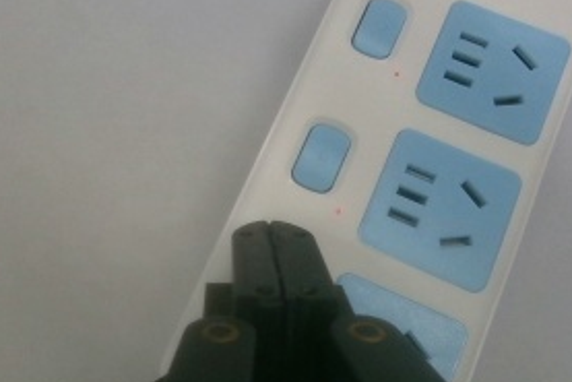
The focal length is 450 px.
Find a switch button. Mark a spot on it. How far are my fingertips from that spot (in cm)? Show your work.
Where the fingertips would meet: at (263, 263), depth ≈ 11.2 cm
Switch button: at (321, 157), depth ≈ 11.8 cm
Ahead = object depth - fingertip depth = 11.8 - 11.2 = 0.6 cm
Right of the fingertips ≈ 1.6 cm
Down from the fingertips ≈ -2.7 cm
Distance = √(ahead² + right² + down²) = √(0.6² + 1.6² + (-2.7)²) = 3.2 cm
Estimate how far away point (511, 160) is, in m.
0.12
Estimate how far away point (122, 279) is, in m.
0.14
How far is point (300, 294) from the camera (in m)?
0.08
